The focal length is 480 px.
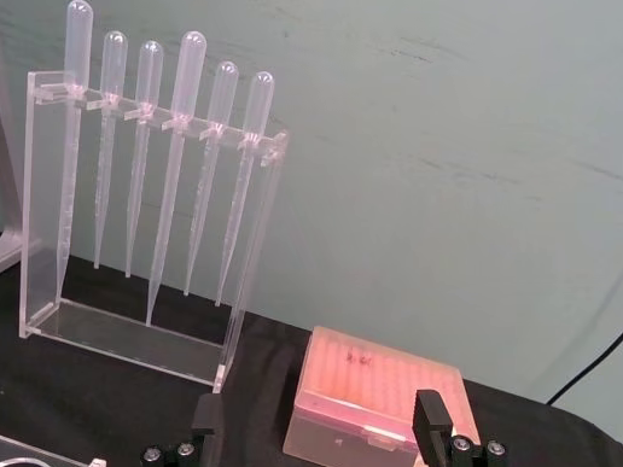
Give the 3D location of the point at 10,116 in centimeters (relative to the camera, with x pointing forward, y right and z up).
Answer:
(35.9, -23.6, 9.2)

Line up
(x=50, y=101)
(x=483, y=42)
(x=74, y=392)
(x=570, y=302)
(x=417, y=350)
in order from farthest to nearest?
(x=417, y=350) > (x=570, y=302) > (x=483, y=42) > (x=74, y=392) > (x=50, y=101)

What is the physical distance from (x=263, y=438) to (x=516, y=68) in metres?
0.546

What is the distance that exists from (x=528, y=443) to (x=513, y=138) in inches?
16.08

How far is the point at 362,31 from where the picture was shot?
62.5cm

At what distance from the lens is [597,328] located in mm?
737

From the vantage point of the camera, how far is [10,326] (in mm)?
343

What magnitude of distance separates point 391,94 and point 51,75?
46.0cm

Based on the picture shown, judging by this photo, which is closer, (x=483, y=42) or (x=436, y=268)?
(x=483, y=42)

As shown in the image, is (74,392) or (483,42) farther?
(483,42)

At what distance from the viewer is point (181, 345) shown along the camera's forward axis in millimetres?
370

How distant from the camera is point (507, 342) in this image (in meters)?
0.763

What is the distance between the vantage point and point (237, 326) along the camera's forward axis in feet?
1.145

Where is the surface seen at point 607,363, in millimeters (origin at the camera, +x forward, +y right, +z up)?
(761, 464, -205)

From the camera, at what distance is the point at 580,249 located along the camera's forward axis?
0.695 meters

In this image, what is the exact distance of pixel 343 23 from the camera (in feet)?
2.050

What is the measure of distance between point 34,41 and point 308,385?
26.57 inches

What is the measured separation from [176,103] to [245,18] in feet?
1.334

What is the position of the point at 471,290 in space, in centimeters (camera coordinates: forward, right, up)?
(73.8, 24.3, -8.7)

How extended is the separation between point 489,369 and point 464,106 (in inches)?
16.75

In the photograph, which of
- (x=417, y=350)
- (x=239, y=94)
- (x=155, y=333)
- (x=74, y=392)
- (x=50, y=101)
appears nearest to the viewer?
(x=50, y=101)

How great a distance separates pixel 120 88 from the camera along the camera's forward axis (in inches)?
11.48

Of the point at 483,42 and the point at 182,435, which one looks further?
the point at 483,42
